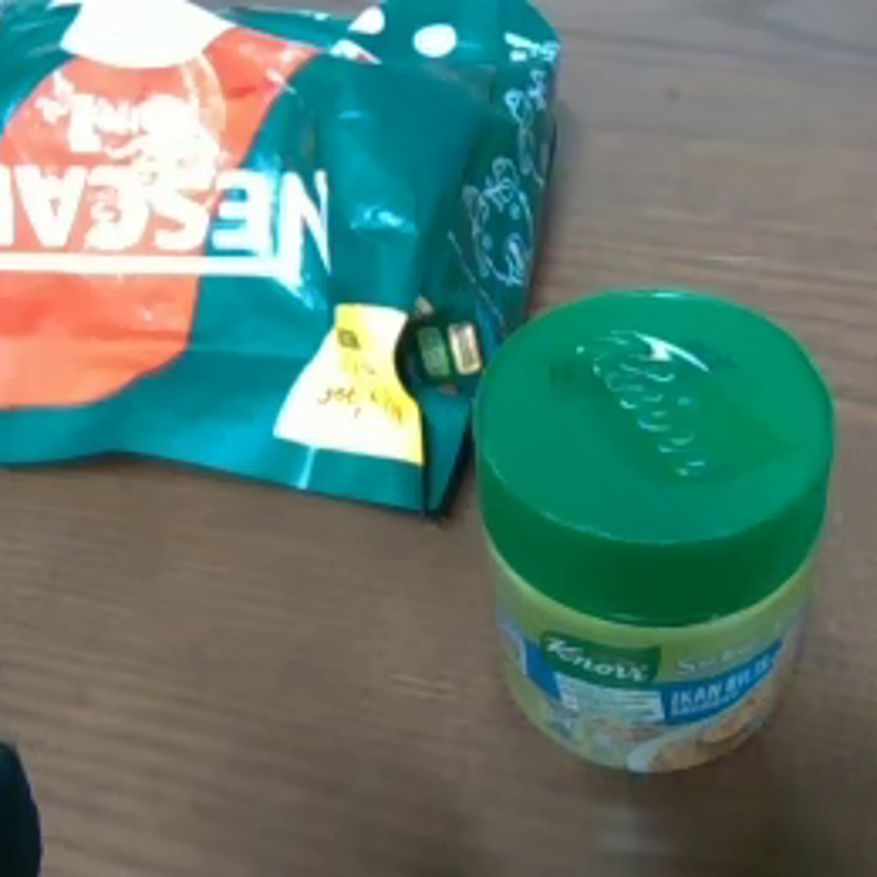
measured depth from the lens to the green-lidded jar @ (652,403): 19.9 cm.
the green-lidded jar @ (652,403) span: 9.9 cm.
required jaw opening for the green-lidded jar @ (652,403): 5.9 cm.
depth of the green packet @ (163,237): 29.1 cm.
